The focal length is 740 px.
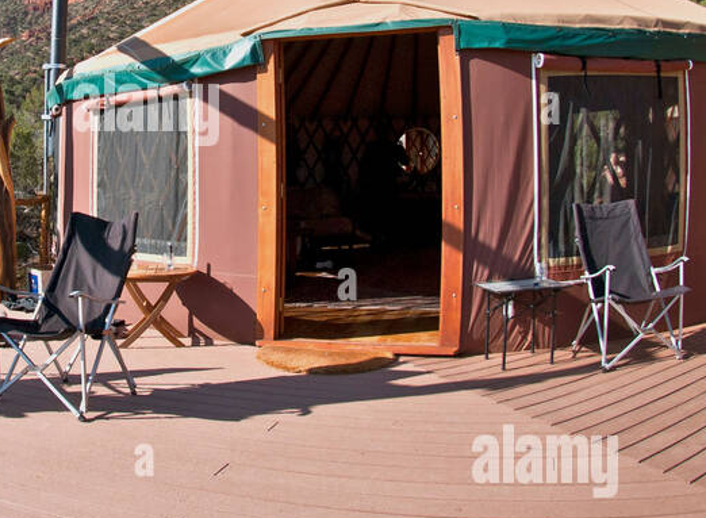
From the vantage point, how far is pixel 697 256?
5.36 metres

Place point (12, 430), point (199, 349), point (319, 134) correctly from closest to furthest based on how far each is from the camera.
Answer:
point (12, 430) < point (199, 349) < point (319, 134)

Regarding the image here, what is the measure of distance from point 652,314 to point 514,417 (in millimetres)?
2278

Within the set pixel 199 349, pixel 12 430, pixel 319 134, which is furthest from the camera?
pixel 319 134

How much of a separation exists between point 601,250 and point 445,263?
0.73m

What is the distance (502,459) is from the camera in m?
2.81

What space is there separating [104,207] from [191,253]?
103cm

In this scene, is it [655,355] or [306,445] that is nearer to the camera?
[306,445]

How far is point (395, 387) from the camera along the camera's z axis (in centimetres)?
362

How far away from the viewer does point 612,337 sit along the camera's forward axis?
487cm

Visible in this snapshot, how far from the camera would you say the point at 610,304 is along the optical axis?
429cm

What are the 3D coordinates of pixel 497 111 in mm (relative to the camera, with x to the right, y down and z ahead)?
(711, -801, 4206)

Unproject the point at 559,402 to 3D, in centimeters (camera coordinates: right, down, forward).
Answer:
(79, 57, 351)

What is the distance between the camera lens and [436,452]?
2.83 m

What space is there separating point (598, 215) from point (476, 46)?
3.46ft

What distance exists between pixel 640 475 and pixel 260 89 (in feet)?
8.17

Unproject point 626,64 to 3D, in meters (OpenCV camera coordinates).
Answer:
(1.48, -1.14, 4.70)

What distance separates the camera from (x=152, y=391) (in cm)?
336

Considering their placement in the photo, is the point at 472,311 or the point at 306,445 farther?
the point at 472,311

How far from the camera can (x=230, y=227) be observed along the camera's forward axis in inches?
168

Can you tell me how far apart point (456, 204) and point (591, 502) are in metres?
1.89

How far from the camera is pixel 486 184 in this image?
13.9ft

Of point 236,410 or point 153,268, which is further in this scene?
point 153,268
